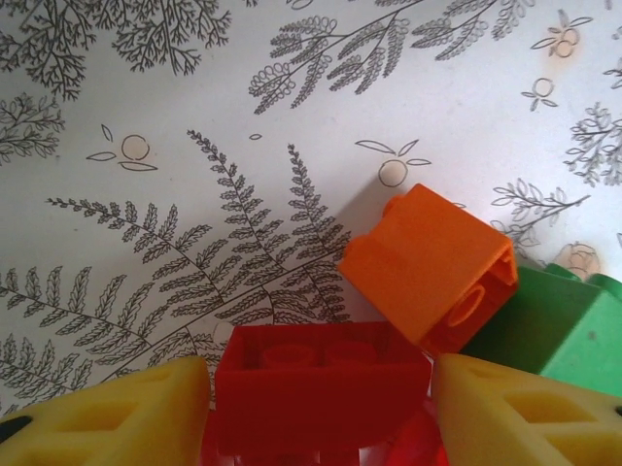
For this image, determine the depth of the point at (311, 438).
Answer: approximately 8 cm
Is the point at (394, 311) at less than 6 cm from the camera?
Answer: no
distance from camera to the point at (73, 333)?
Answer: approximately 11 cm
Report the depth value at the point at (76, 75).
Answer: approximately 10 cm
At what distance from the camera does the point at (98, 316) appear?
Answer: approximately 11 cm
